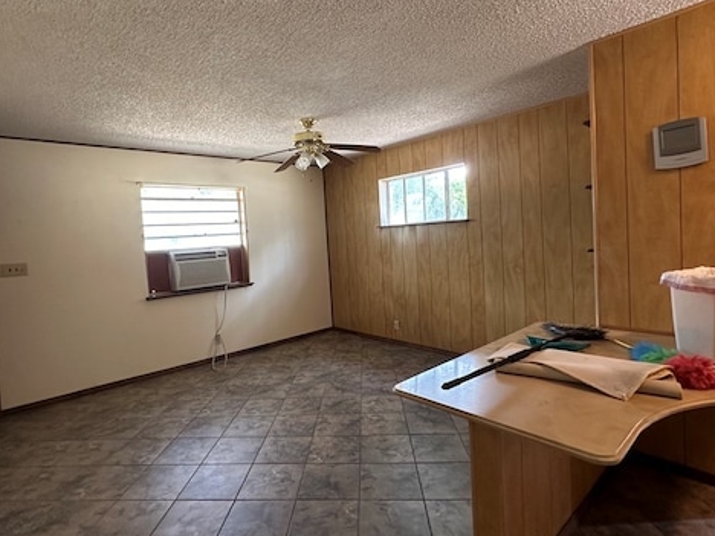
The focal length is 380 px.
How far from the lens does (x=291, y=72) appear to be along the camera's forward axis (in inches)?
86.4

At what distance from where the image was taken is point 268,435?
8.68 feet

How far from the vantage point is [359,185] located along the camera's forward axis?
15.8 feet

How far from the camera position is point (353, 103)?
2812 mm

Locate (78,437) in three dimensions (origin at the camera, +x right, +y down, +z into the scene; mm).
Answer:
(-2006, 1205, 2677)

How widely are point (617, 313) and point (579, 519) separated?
1.05 meters

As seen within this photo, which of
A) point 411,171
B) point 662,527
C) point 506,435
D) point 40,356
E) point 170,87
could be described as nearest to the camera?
point 506,435

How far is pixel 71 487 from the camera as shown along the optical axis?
213 centimetres

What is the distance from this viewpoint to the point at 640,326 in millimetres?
2148

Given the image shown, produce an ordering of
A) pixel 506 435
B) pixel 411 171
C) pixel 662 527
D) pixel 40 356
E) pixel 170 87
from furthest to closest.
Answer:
pixel 411 171 → pixel 40 356 → pixel 170 87 → pixel 662 527 → pixel 506 435

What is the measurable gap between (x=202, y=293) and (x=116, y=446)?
188 cm

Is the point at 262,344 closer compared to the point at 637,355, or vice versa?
the point at 637,355

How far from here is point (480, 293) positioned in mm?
3885

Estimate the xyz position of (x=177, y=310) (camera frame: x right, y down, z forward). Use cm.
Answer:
(-193, 44, 401)

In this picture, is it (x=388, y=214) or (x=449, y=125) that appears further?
(x=388, y=214)

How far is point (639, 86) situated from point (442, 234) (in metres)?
2.23

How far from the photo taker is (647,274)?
2.11m

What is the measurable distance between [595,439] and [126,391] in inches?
149

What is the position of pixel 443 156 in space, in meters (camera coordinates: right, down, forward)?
(0.87, -1.16, 3.98)

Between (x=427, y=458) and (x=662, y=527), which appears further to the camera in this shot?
(x=427, y=458)

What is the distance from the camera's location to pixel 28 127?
280 centimetres

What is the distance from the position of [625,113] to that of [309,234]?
3.75m

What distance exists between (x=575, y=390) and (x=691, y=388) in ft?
1.12
